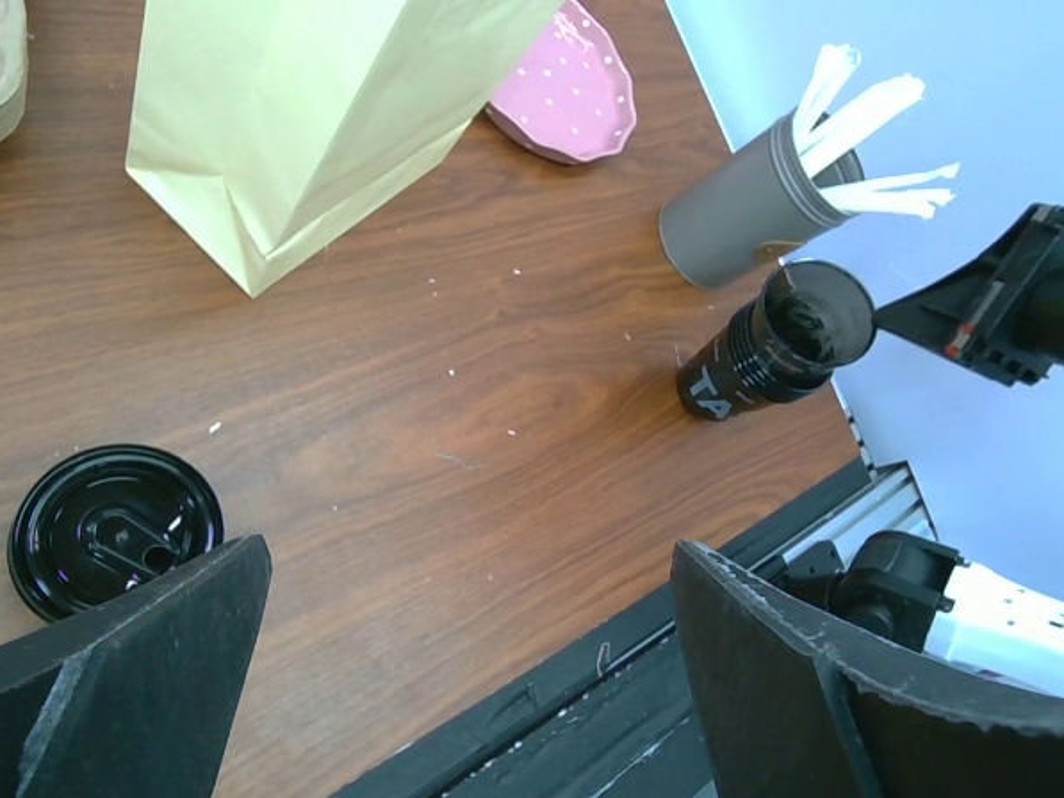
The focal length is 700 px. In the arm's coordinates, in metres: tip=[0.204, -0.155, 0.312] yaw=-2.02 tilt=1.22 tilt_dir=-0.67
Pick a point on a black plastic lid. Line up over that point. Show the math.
Black plastic lid: pixel (120, 515)
Going straight down, the gripper lands at: (222, 618)
Error right in the image: about -0.062 m
Error up in the image: about 0.046 m
Image right, in the arm's axes = (cos(yaw), sin(yaw)) = (cos(-2.02), sin(-2.02)) = (-0.434, -0.901)
Image up, in the arm's axes = (-sin(yaw), cos(yaw)) = (0.901, -0.434)
Move = error right * image right + error up * image up = -0.062 * (-0.434, -0.901) + 0.046 * (0.901, -0.434) = (0.068, 0.036) m
Target = tip + move = (0.204, -0.155) + (0.068, 0.036) = (0.272, -0.119) m
Distance to move = sqrt(0.068^2 + 0.036^2) = 0.077 m
Lined up to begin with (within 0.02 m)? 0.077 >= 0.02, so no
